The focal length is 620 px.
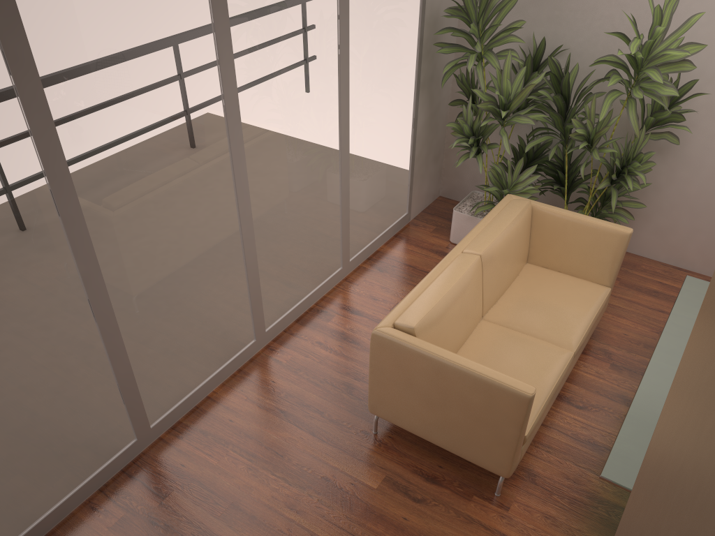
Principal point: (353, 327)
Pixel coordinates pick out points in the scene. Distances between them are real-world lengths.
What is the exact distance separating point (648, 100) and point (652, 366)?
2.26 metres

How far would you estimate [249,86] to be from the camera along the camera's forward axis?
126 inches

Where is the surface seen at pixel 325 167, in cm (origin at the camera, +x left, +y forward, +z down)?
(18, 408, -106)

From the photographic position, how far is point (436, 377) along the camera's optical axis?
308 cm

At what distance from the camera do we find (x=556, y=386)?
3.43m

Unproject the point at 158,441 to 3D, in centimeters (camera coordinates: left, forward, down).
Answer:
(114, 361, 67)

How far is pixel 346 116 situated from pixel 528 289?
1.66 metres

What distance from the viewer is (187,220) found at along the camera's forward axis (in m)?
3.18

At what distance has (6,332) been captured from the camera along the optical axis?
2.53 meters

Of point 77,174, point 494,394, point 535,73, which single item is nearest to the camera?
point 77,174

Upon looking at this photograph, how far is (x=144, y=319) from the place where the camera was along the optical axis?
318 centimetres

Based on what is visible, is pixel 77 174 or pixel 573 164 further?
pixel 573 164

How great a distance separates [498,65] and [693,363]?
439 centimetres

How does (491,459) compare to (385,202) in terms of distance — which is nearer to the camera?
(491,459)

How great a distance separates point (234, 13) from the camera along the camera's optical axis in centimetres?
294

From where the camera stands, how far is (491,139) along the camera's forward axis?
531 centimetres

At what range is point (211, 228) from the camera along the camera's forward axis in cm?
335

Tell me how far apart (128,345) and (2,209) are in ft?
3.24

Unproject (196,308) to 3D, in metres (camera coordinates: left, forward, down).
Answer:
(0.88, 3.49, -0.11)

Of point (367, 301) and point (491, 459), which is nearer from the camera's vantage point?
point (491, 459)

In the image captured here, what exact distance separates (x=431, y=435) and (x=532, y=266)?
1617 mm

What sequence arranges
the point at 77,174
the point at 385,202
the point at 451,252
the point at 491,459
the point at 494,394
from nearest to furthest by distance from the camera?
the point at 77,174
the point at 494,394
the point at 491,459
the point at 451,252
the point at 385,202

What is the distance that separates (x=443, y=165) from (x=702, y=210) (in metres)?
2.18
